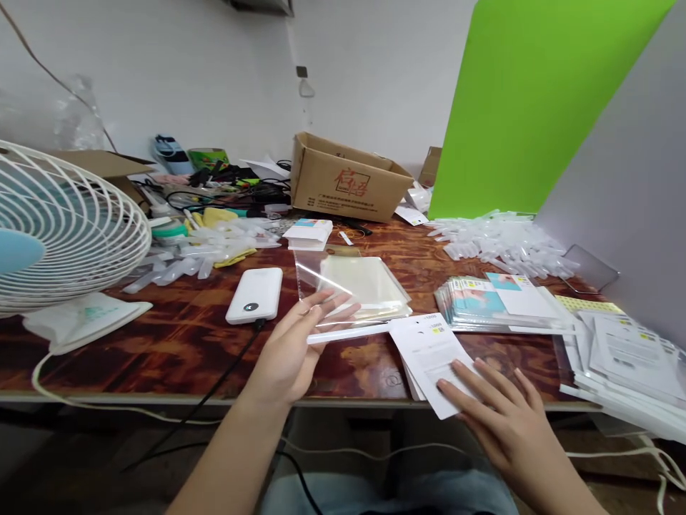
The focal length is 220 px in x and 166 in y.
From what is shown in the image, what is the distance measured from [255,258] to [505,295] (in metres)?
0.536

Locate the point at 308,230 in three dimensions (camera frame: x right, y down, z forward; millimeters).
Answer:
(-83, -94, 617)

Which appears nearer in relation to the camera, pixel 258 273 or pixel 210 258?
pixel 258 273

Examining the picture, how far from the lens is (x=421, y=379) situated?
25.4 centimetres

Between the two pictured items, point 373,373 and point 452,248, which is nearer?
point 373,373

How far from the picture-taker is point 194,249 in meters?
0.552

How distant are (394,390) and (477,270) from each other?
38.2 centimetres

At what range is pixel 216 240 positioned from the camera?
57.5 centimetres

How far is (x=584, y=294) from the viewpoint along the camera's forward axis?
0.404 m

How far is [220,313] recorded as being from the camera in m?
0.420

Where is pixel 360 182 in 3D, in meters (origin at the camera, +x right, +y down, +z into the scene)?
(0.051, -0.266, 0.607)

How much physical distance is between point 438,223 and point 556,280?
391mm

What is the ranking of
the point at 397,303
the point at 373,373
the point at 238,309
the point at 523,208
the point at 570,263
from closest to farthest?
the point at 373,373 → the point at 397,303 → the point at 238,309 → the point at 570,263 → the point at 523,208

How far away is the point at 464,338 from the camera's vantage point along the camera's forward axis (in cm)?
32.8

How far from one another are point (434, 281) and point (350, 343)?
244mm

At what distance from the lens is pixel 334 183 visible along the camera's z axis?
1.974ft

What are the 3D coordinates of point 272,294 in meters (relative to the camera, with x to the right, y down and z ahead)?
(-0.118, 0.086, 0.421)

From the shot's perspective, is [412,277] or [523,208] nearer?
[412,277]

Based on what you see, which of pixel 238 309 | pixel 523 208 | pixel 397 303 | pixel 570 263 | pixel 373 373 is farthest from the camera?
pixel 523 208

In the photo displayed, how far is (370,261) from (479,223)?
0.439 m

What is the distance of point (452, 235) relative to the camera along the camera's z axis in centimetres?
63.2

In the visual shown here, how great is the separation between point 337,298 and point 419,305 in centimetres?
19.2

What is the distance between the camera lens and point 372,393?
27.2 cm
